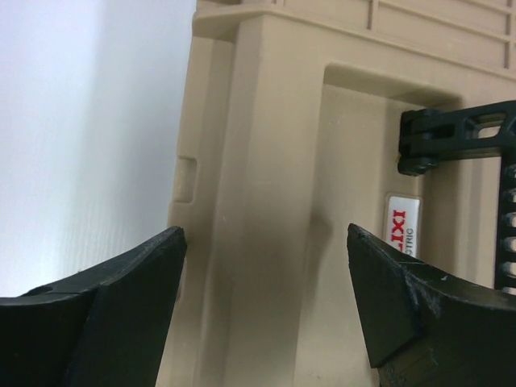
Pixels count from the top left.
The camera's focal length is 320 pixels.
1. tcp to the handle at x=459, y=133 along the approach axis, how far
Answer in cm. A rough figure will do.
4 centimeters.
2. How far do the fingertips need to slide left or right to match up with the handle at x=459, y=133, in cm? A rough figure will do.
Right: 9 centimeters.
